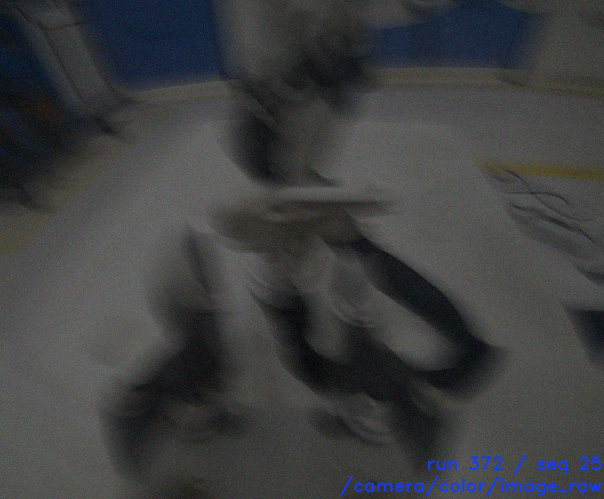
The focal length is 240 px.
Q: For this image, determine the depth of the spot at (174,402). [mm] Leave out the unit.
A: 57
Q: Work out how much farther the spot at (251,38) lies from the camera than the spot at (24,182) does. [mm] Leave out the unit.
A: 738
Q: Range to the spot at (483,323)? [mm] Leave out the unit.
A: 242
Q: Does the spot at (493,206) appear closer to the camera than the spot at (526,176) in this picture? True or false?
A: true
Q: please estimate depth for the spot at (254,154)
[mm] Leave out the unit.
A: 122
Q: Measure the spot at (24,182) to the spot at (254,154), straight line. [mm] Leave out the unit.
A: 2645
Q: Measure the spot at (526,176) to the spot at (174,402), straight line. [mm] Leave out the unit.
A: 1956
